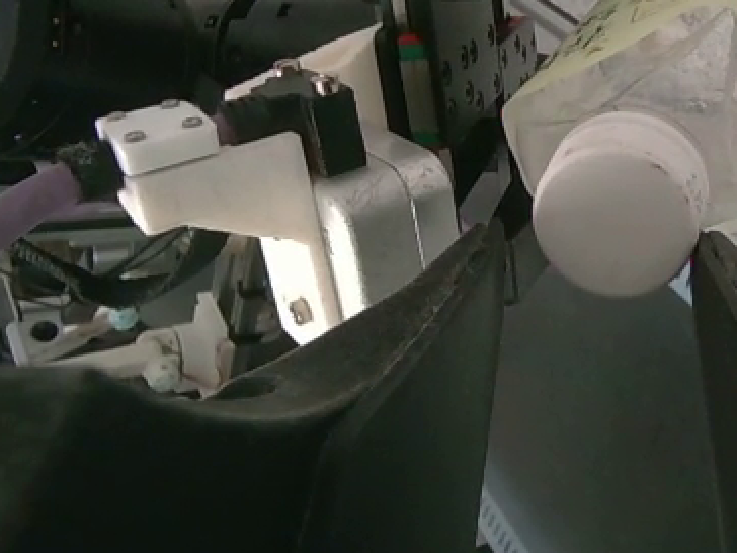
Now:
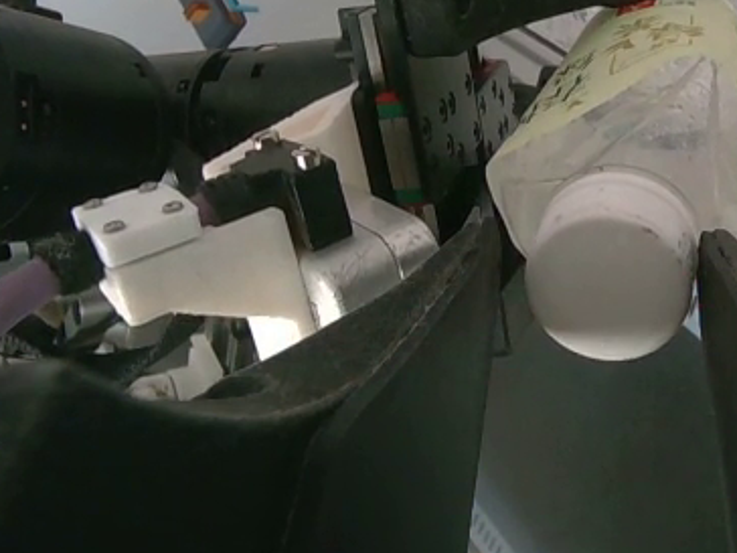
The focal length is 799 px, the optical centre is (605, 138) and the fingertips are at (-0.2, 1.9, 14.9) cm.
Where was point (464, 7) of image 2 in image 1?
out of view
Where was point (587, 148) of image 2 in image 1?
[603, 93]
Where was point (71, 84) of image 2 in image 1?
[103, 7]
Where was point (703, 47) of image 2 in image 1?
[726, 0]
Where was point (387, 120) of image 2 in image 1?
[408, 61]
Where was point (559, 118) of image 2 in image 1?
[578, 63]
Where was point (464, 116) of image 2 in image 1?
[485, 66]
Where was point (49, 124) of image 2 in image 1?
[79, 44]
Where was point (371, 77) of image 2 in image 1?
[394, 19]
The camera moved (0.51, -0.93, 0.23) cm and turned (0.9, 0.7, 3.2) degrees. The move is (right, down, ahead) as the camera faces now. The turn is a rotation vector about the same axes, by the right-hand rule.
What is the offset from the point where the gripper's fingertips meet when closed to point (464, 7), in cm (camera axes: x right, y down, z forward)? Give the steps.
In image 1: out of view, so can't triangulate
Estimated depth ≈ 19.3 cm
Right of the camera = (x - centre x) · depth / focal length = (464 - 605) · 19.3 / 799 = -3.4 cm
Down from the camera = (y - centre y) · depth / focal length = (7 - 138) · 19.3 / 799 = -3.2 cm
Offset = (right, down, depth) - fingertips = (-3.4, -3.2, 19.3) - (-0.2, 1.9, 14.9) = (-3.2, -5.1, 4.4) cm
Between the fingers? no
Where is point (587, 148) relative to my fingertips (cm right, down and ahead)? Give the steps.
In image 1: (603, 93)
Lens distortion: small
With the camera's turn undone = (603, 93) rotated by (-0.9, -0.7, -3.2) degrees = (591, 106)
Shift in y = 106 - 148 = -42 px
Pixels from centre = 106 - 138 = -32 px
Depth = (focal length · move down - pixels from centre · move ahead) / shift = (799 · (-0.93) - (-32) · 0.23) / (-42) = (-743.07 - (-7.36)) / (-42) = -735.71 / (-42) = 17.5 cm
Right of the camera = (x - centre x) · depth / focal length = (587 - 605) · 17.5 / 799 = -0.4 cm
Down from the camera = (y - centre y) · depth / focal length = (148 - 138) · 17.5 / 799 = 0.2 cm
Offset = (right, down, depth) - fingertips = (-0.4, 0.2, 17.5) - (-0.2, 1.9, 14.9) = (-0.2, -1.7, 2.6) cm
Between the fingers? no
